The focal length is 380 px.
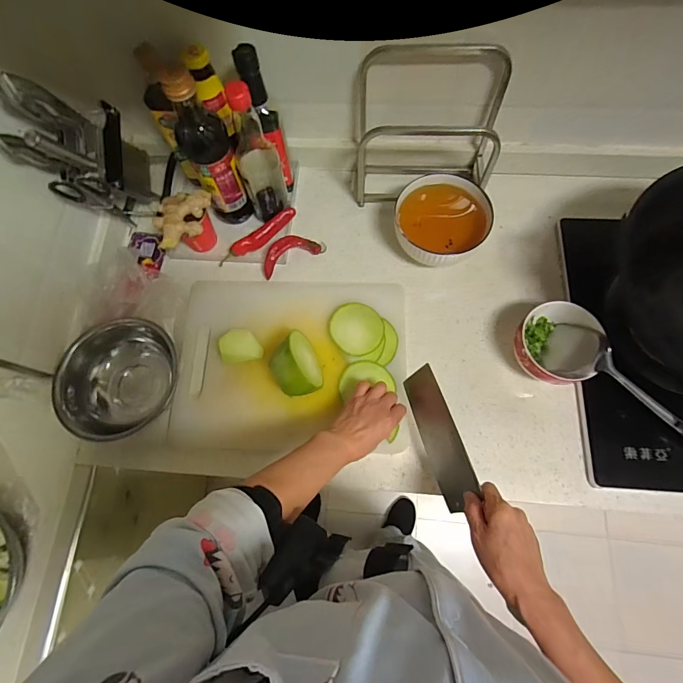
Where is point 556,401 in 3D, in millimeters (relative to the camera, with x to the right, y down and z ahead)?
(336, 94, 596)

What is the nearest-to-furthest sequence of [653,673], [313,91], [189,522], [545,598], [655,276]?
[189,522], [545,598], [655,276], [313,91], [653,673]

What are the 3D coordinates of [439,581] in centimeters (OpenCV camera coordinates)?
(7.8, 19.1, 30.4)

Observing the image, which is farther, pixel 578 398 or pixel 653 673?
pixel 653 673

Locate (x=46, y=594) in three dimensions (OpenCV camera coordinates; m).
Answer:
(-0.439, 0.377, 0.568)

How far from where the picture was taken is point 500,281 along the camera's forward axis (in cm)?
66.1

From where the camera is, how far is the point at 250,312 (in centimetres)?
66.7

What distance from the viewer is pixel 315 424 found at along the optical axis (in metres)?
0.570

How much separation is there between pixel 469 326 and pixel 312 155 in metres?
0.438

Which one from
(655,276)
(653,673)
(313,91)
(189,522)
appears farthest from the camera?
(653,673)

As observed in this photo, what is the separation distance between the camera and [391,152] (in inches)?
28.20

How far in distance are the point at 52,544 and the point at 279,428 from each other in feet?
1.245

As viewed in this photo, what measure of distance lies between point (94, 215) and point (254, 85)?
0.354 m

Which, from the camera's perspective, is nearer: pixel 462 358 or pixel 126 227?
pixel 462 358

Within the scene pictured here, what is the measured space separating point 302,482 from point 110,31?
2.414ft

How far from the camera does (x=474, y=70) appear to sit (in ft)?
1.880

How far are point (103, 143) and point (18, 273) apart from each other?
219 mm

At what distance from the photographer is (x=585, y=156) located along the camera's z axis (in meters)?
0.694

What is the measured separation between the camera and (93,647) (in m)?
0.201

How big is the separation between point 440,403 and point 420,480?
0.481ft

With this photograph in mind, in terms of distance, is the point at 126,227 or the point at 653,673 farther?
the point at 653,673

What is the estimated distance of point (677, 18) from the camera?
0.663 m

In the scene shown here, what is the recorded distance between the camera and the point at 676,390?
1.918 feet
